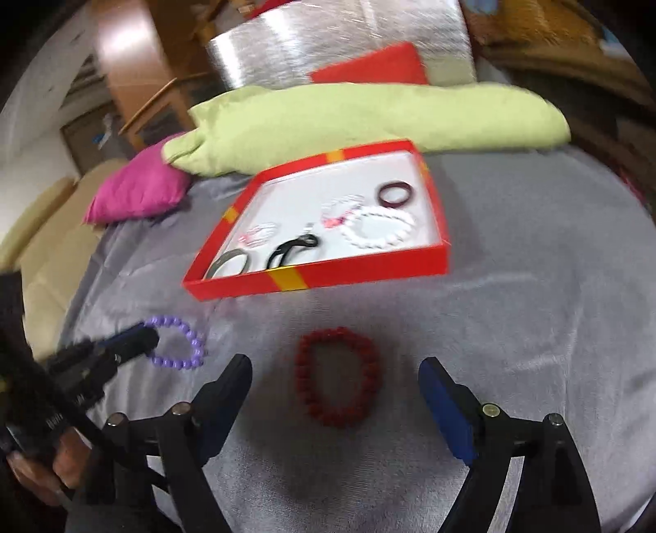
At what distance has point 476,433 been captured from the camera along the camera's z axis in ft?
0.20

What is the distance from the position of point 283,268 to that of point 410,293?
0.10 m

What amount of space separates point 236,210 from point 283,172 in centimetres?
11.7

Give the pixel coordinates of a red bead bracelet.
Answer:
(305, 381)

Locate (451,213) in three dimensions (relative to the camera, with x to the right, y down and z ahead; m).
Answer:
(0.121, -0.076, 0.228)

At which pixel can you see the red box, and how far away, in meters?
[348, 271], 0.192 meters

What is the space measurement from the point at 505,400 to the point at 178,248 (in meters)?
0.49

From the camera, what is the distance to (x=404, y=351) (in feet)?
0.50

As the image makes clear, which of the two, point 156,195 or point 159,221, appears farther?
point 159,221

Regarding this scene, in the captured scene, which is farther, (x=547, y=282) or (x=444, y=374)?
(x=547, y=282)

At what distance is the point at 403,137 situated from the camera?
0.34m

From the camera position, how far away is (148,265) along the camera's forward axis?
39.8 cm

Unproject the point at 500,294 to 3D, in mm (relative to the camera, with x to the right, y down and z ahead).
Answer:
(122, 4, 153)

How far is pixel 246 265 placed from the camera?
0.26 m

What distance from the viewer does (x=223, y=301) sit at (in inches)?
9.61

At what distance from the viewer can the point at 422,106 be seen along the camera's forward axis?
0.31 meters

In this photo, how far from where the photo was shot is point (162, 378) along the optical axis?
7.92 inches

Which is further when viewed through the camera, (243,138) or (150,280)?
(243,138)

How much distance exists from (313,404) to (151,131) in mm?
1260
